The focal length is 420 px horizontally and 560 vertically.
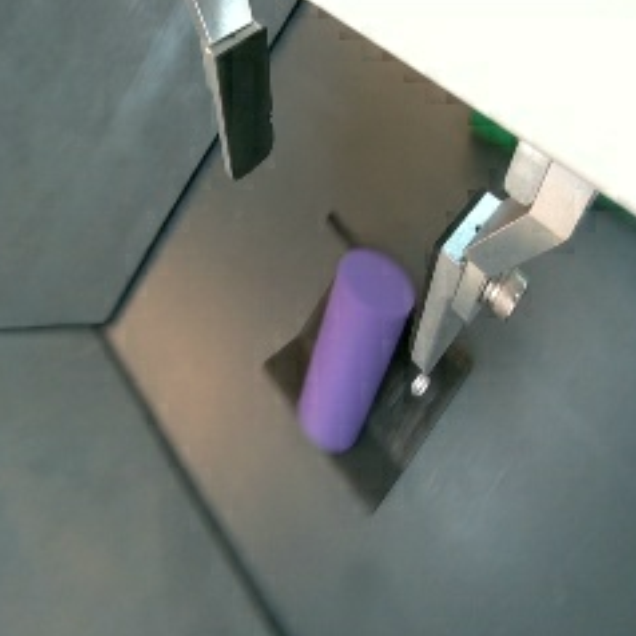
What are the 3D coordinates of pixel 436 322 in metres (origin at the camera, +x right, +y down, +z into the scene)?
(0.034, 0.001, 0.119)

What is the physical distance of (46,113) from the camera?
0.369 metres

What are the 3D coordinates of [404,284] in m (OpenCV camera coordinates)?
(0.055, -0.016, 0.267)

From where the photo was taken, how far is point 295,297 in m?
0.370

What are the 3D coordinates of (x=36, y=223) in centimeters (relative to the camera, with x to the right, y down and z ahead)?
(-27.0, -6.8, 39.1)

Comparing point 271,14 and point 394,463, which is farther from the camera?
point 271,14

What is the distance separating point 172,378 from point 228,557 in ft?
0.448

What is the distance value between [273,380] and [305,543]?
0.107 metres

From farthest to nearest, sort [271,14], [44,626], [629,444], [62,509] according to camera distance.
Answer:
[271,14]
[62,509]
[44,626]
[629,444]

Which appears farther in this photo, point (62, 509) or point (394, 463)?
point (62, 509)

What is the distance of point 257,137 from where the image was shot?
6.14 inches

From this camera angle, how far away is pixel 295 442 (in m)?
0.357

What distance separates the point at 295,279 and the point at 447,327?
0.260m

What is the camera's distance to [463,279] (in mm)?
107

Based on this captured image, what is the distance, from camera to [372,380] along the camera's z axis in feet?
0.890

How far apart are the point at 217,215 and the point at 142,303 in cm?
10.6

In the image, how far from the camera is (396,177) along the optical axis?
35.2cm

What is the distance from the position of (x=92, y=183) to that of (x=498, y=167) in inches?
14.30

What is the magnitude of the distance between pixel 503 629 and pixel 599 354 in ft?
0.524

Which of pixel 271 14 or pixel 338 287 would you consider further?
pixel 271 14

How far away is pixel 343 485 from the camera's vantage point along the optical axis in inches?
13.39

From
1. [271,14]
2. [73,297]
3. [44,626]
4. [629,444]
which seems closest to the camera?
[629,444]

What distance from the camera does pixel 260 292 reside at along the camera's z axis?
0.382 metres
